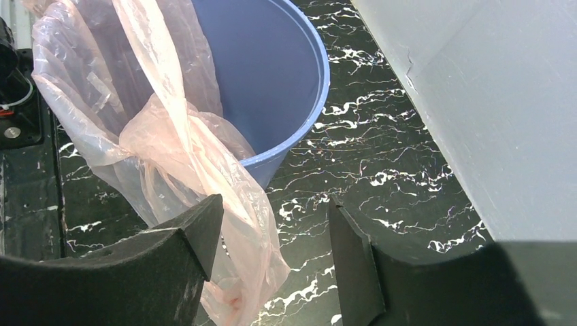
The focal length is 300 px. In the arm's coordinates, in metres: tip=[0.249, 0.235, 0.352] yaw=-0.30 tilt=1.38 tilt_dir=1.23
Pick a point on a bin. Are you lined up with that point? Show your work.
Bin: at (271, 74)
Where the gripper would land if lowered vertically: (262, 224)
Gap right in the image ≈ 0.019 m
Gap up in the image ≈ 0.230 m
Image right, in the arm's axes = (cos(yaw), sin(yaw)) = (cos(-0.30), sin(-0.30)) = (0.955, -0.296)
Image up, in the arm's axes = (-sin(yaw), cos(yaw)) = (0.296, 0.955)
Move = gap right * image right + gap up * image up = 0.019 * (0.955, -0.296) + 0.230 * (0.296, 0.955) = (0.086, 0.214) m
New position = tip + move = (0.249, 0.235) + (0.086, 0.214) = (0.335, 0.449) m
Length of the move = sqrt(0.086^2 + 0.214^2) = 0.231 m
Lined up (within 0.02 m)? 0.231 >= 0.02, so no
